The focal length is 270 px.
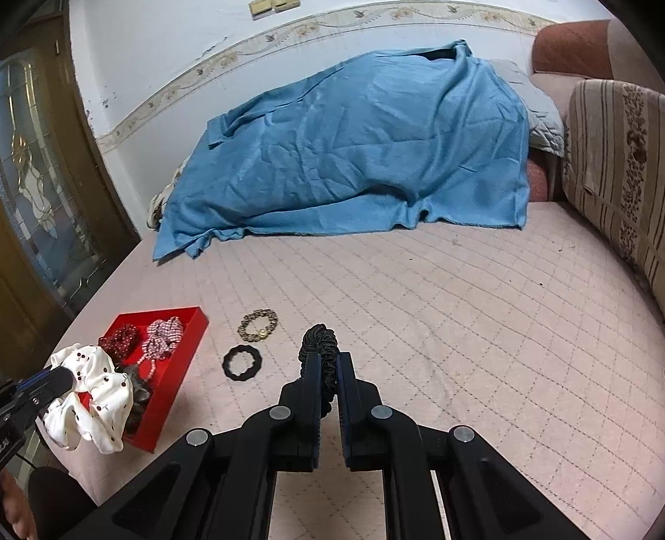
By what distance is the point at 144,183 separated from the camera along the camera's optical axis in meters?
1.038

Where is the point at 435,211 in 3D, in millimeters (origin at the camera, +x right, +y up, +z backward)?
(207, 119, -501)

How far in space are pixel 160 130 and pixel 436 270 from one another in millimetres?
1183

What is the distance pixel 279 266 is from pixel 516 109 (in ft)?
1.953

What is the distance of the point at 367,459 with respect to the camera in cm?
6.2

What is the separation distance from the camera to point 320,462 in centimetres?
19.5

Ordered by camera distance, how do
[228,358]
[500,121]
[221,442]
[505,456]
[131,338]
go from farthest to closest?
[500,121], [131,338], [228,358], [505,456], [221,442]

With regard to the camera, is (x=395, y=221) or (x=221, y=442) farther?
(x=395, y=221)

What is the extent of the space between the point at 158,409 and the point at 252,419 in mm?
284

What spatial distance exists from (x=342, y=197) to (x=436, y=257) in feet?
0.824

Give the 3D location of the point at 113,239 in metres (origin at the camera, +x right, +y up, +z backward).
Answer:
(-1.081, 0.178, -0.990)

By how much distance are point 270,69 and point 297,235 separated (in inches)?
24.65

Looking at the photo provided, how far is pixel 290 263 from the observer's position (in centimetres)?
48.2

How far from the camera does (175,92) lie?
0.751 meters

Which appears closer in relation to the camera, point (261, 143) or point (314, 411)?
point (314, 411)

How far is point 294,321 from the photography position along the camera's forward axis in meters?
0.362

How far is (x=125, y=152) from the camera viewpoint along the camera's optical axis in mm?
936

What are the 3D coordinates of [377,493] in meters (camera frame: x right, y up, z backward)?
(0.039, -0.184, -0.161)

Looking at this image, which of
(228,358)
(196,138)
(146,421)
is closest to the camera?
(146,421)

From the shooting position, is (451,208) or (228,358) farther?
(451,208)

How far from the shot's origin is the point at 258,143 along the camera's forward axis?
0.628 metres

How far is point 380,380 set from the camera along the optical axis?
25.9 centimetres

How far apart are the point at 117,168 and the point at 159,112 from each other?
408mm
